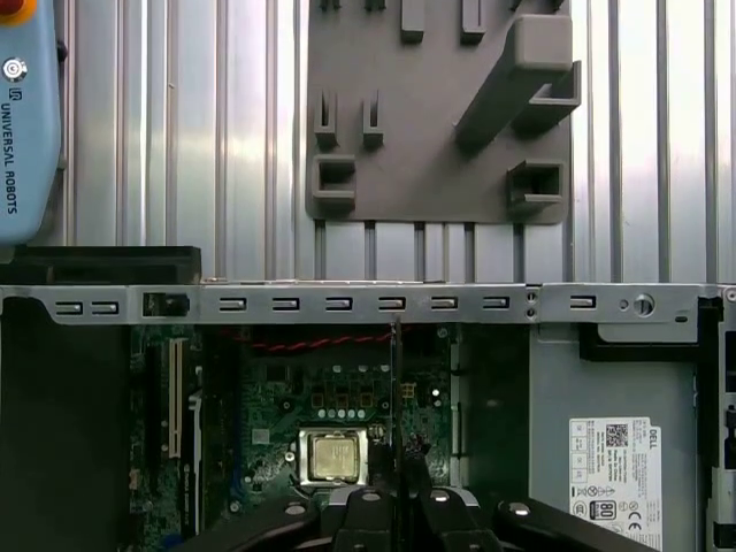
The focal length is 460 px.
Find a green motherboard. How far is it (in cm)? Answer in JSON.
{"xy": [246, 419], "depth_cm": 34.5}
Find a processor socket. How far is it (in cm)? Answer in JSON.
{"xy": [334, 453], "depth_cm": 34.0}
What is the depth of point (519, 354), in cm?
22.1
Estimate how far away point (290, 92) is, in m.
0.360
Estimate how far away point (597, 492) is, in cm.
20.6
